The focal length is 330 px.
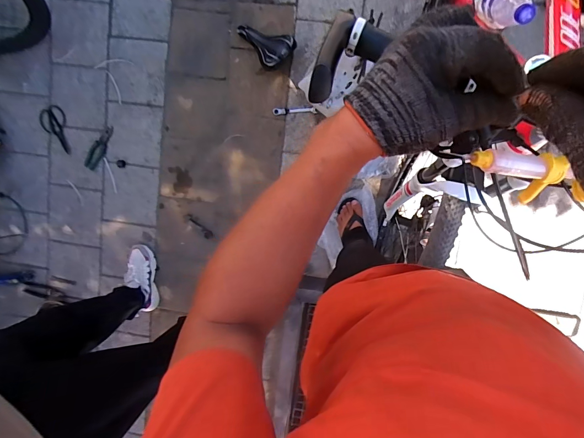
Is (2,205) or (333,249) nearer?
(333,249)

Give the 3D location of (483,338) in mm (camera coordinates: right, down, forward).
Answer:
(165, 103, 271)

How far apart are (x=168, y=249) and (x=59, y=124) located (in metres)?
0.72

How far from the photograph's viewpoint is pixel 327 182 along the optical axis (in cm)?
29.7

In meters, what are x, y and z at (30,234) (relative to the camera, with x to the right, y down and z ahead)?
(-1.164, 0.070, 1.617)

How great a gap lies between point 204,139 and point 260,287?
118.0 cm

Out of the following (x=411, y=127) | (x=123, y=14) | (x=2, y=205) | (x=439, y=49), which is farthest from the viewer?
(x=2, y=205)

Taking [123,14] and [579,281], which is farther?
[123,14]

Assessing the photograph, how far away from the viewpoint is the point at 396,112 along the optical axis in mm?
253

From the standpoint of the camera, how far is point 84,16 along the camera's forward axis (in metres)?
1.43

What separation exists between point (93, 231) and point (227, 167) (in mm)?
725

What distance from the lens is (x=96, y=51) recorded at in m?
1.45

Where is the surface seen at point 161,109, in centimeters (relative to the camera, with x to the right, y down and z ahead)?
(-53.3, -45.5, 144.1)

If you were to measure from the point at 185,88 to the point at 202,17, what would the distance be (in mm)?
275

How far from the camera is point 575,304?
3.988ft

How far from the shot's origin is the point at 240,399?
0.24m

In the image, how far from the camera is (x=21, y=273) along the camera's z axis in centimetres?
162.2

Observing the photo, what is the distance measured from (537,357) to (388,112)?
23.3cm

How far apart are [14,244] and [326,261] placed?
1.54m

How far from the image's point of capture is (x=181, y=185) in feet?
4.75

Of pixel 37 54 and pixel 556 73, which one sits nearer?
pixel 556 73

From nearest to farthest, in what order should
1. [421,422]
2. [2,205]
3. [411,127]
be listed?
1. [421,422]
2. [411,127]
3. [2,205]

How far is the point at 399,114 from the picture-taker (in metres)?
0.25
